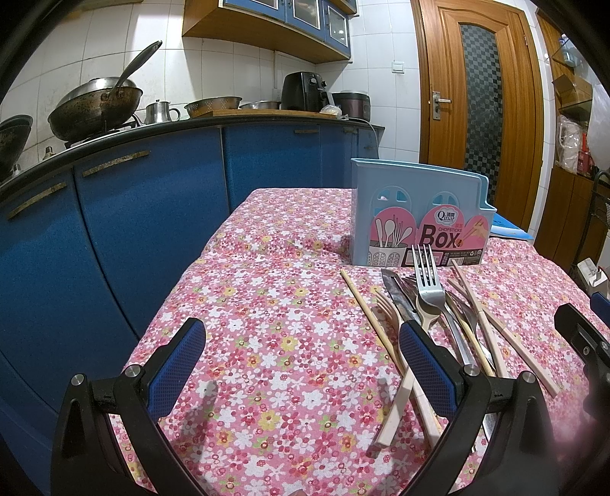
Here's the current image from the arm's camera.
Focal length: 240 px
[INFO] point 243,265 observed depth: 25.3 cm
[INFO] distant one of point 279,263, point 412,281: Point 279,263
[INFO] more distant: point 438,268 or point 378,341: Point 438,268
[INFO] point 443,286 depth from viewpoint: 20.8 cm
